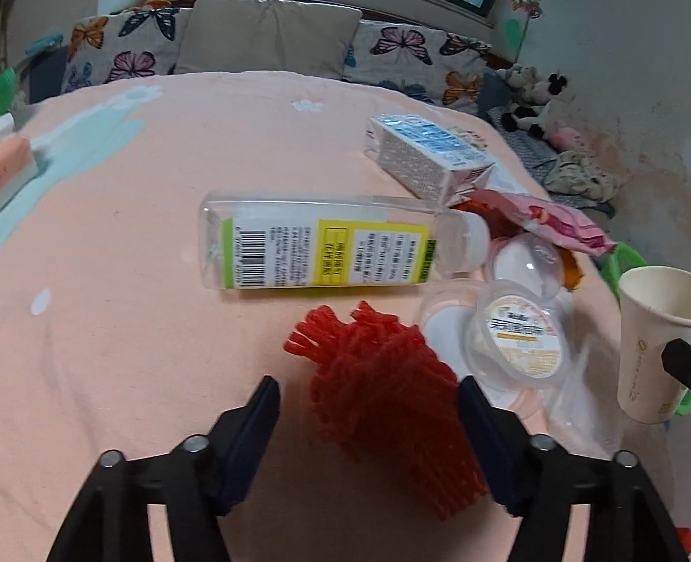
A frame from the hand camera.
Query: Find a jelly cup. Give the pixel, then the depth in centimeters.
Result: (522,336), 16.2 centimetres
